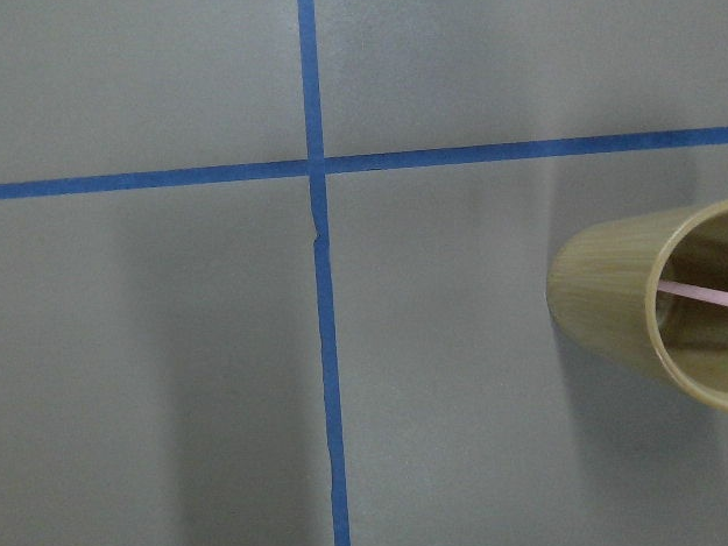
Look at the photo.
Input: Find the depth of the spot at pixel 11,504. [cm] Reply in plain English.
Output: Roughly 35.0cm from the viewpoint.
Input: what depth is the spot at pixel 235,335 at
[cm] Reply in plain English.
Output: The depth is 33.9cm.
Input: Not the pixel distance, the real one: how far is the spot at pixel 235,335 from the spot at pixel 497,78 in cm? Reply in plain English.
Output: They're about 22.6cm apart.
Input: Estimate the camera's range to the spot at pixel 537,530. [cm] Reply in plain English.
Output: The spot at pixel 537,530 sits about 33.7cm away.
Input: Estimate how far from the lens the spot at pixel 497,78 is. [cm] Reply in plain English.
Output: About 32.5cm.
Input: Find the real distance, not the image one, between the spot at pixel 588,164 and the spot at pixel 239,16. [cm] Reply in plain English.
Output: Estimated: 23.1cm.
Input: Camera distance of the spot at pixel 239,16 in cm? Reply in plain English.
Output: The spot at pixel 239,16 sits about 32.9cm away.
